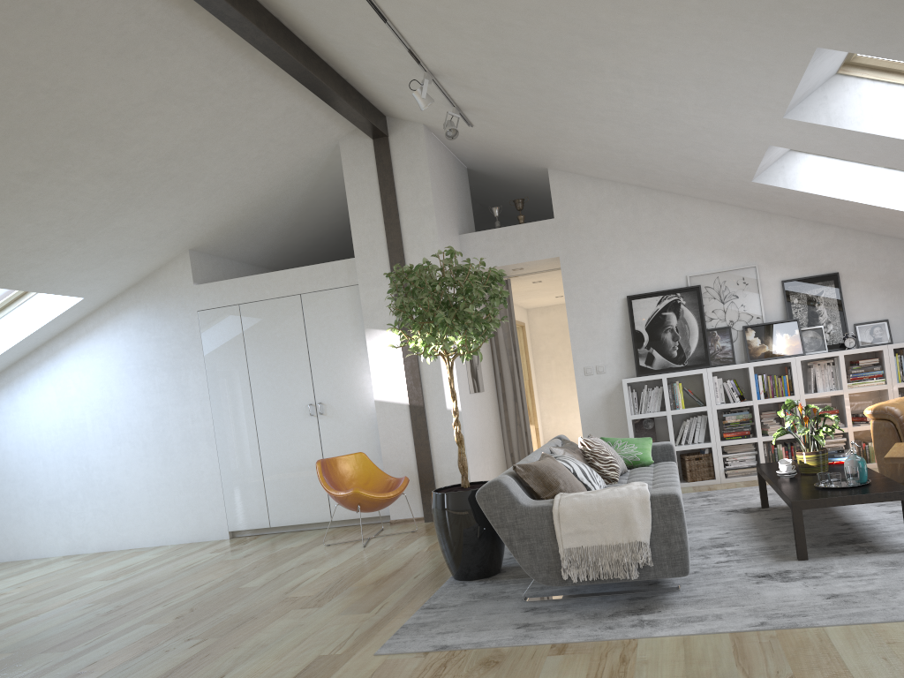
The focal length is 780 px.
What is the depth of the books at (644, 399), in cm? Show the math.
Opposite edges: (644, 385), (642, 414)
Physical size ≈ 27.1 cm
Size in the image = √((644 - 642)² + (414 - 385)²) = 29 px
Distance from the camera = focal length × physical size / size in the image = 780 × 27.1 / 29 = 728.9 cm
